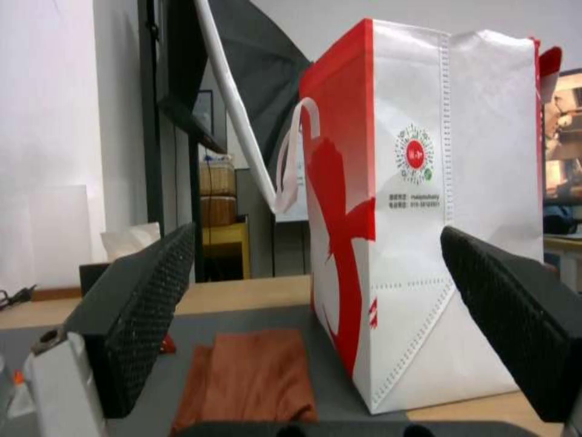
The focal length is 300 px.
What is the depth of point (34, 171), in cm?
83.9
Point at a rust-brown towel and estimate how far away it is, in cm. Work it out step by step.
Pixel: (251, 377)
Edges: (186, 384), (308, 374)
Apparent span = √((308 - 186)² + (384 - 374)²) = 122 px
Real span ≈ 14.3 cm
Depth = focal length × real span / apparent span = 300 × 14.3 / 122 = 35.2 cm
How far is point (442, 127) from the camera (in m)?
0.302
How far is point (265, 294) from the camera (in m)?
0.737
